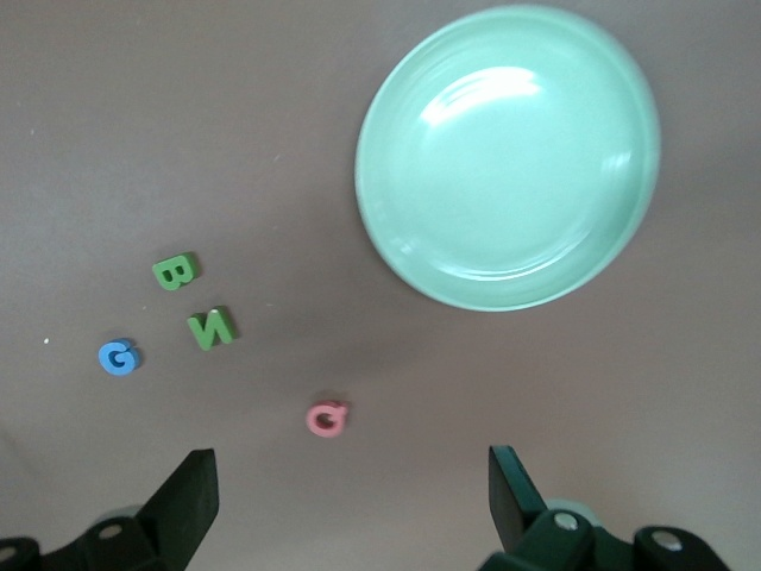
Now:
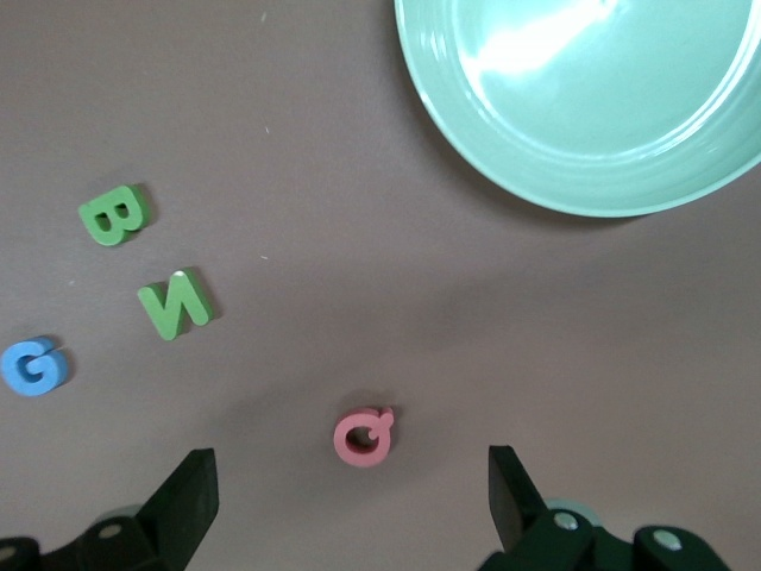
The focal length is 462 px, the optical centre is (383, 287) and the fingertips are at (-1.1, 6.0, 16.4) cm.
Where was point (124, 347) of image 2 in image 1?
[176, 351]
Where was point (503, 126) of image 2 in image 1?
[419, 250]
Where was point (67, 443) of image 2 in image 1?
[137, 405]
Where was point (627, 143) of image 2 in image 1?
[495, 266]
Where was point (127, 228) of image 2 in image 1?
[182, 281]
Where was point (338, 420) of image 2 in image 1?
[311, 407]
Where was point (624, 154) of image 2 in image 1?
[492, 273]
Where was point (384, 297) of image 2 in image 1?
[344, 337]
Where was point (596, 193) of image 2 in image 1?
[472, 294]
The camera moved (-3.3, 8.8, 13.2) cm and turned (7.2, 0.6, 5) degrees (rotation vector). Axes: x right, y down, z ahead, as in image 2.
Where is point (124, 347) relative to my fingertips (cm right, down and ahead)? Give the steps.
In image 1: (176, 351)
Lens distortion: small
With the camera's turn undone = (176, 351) rotated by (-7.2, -0.6, -5) degrees = (173, 431)
Disparity in y = 431 − 347 = 84 px
Pixels from centre = 431 − 287 = 144 px
Depth = (focal length × move down − pixels from centre × move ahead) ÷ disparity = (462 × 8.8 − 144 × 13.2) ÷ 84 = (4065.6 − 1900.8) ÷ 84 = 2164.8 ÷ 84 = 25.8 cm
Right of the camera = (x − centre x) × depth ÷ focal length = (124 − 383) × 25.8 ÷ 462 = -14.5 cm
Down from the camera = (y − centre y) × depth ÷ focal length = (347 − 287) × 25.8 ÷ 462 = 3.4 cm
From the fingertips = (right, down, depth) − fingertips = (-14.5, 3.4, 25.8) − (-1.1, 6.0, 16.4) = (-13.4, -2.6, 9.4) cm
If I closed now, would that point be between the fingertips? no
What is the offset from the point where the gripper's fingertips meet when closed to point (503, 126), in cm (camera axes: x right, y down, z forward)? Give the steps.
In image 1: (419, 250)
Lens distortion: small
With the camera's turn undone = (419, 250) rotated by (-7.2, -0.6, -5) degrees = (413, 305)
Disparity in y = 305 − 126 = 179 px
Pixels from centre = 305 − 287 = 18 px
Depth = (focal length × move down − pixels from centre × move ahead) ÷ disparity = (462 × 8.8 − 18 × 13.2) ÷ 179 = (4065.6 − 237.6) ÷ 179 = 3828 ÷ 179 = 21.4 cm
Right of the camera = (x − centre x) × depth ÷ focal length = (503 − 383) × 21.4 ÷ 462 = 5.6 cm
Down from the camera = (y − centre y) × depth ÷ focal length = (126 − 287) × 21.4 ÷ 462 = -7.5 cm
From the fingertips = (right, down, depth) − fingertips = (5.6, -7.5, 21.4) − (-1.1, 6.0, 16.4) = (6.7, -13.5, 5.0) cm
If I closed now, would that point be between the fingertips? no
